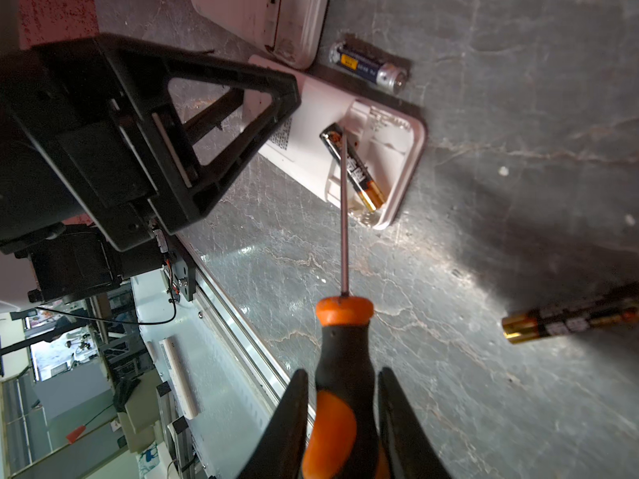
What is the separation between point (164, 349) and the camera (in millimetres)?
563

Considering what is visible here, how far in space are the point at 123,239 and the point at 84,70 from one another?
2.25 inches

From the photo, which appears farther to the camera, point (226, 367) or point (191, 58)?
point (226, 367)

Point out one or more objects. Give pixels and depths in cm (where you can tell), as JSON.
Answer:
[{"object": "screwdriver", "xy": [343, 331]}, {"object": "black-and-gold battery", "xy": [359, 176], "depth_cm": 12.8}]

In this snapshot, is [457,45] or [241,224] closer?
[457,45]

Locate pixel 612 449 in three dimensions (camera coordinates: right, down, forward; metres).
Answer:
(0.108, 0.073, 0.093)

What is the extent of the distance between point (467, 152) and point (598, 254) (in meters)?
0.055

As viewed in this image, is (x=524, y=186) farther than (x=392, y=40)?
No

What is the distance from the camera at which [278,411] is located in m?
0.069

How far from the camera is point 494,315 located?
0.112 metres

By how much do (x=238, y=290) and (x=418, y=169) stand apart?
0.236 meters

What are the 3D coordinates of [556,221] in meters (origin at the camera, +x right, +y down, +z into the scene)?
(0.084, -0.006, 0.090)

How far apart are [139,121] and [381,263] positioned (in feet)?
0.400

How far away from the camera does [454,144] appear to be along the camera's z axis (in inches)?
4.27

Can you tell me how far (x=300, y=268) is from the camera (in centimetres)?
20.9

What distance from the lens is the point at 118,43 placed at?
87 mm

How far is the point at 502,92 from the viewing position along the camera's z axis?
0.303ft

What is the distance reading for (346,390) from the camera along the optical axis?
7.4 centimetres
